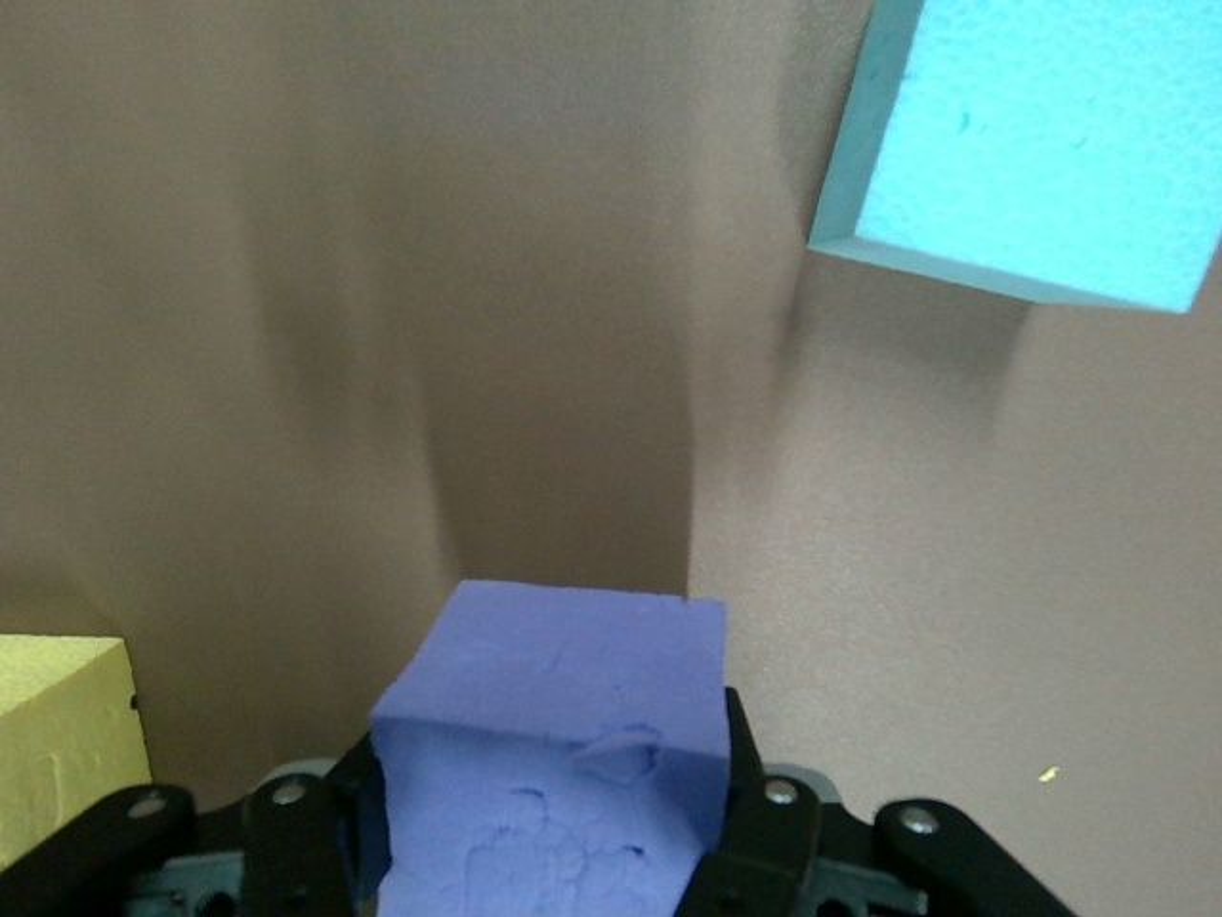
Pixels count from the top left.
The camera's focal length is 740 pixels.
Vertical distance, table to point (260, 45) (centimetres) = 0.0
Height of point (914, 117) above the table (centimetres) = 6.1
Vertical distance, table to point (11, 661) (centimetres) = 1.7
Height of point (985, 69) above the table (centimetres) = 6.1
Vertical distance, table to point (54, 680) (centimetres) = 2.6
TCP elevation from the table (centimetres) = 5.8
